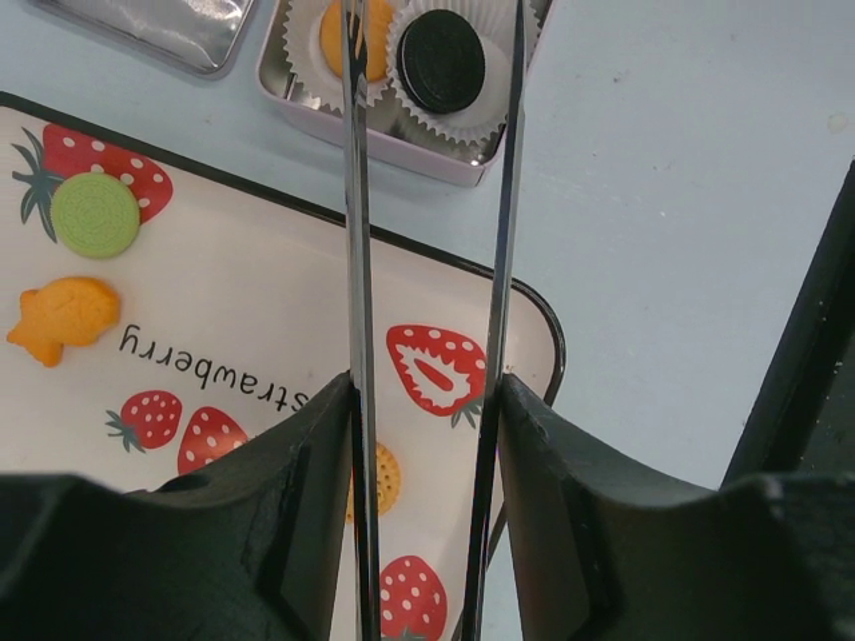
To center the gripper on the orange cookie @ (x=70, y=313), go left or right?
Left.
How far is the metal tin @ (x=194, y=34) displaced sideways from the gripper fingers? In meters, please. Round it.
Left: 0.12m.
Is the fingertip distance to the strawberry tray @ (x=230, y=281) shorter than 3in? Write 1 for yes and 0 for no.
0
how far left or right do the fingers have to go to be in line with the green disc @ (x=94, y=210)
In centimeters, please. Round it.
Left: 17cm.
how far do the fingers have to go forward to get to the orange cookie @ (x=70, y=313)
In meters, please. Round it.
Approximately 0.09m.
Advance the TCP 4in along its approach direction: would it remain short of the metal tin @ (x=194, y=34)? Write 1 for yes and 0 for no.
1
